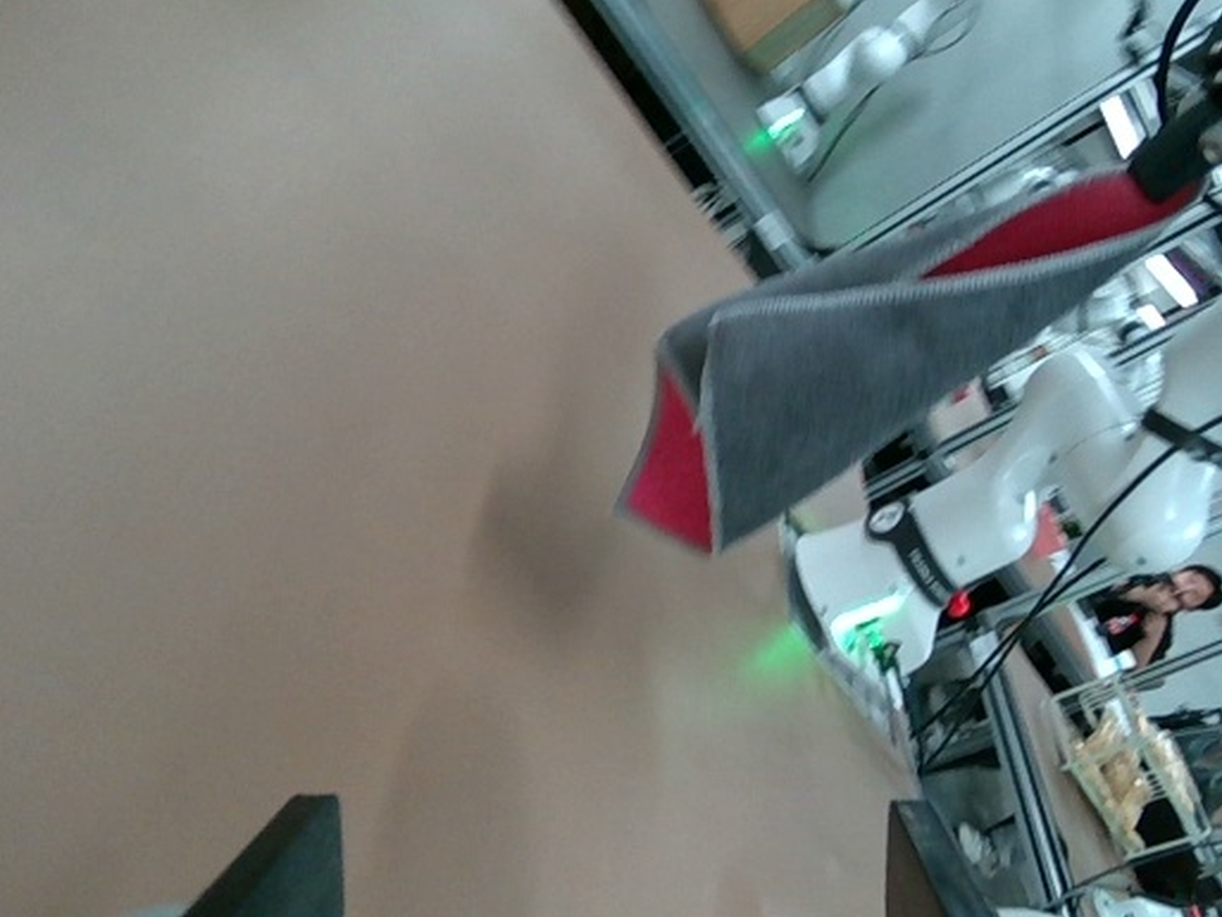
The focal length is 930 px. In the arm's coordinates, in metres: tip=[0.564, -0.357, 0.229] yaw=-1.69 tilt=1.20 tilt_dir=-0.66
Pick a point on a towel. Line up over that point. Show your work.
Towel: at (908, 353)
Spot straight below the gripper: below the image
Gap right in the image ≈ 0.165 m
Gap up in the image ≈ 0.299 m
Image right, in the arm's axes = (cos(yaw), sin(yaw)) = (cos(-1.69), sin(-1.69)) = (-0.119, -0.993)
Image up, in the arm's axes = (-sin(yaw), cos(yaw)) = (0.993, -0.119)
Move = gap right × image right + gap up × image up = 0.165 × (-0.119, -0.993) + 0.299 × (0.993, -0.119) = (0.277, -0.199) m
Target = tip + move = (0.564, -0.357) + (0.277, -0.199) = (0.841, -0.556) m
Distance to move = √(0.277² + (-0.199)²) = 0.341 m
Lined up to begin with (within 0.02 m)? 0.341 ≥ 0.02, so no
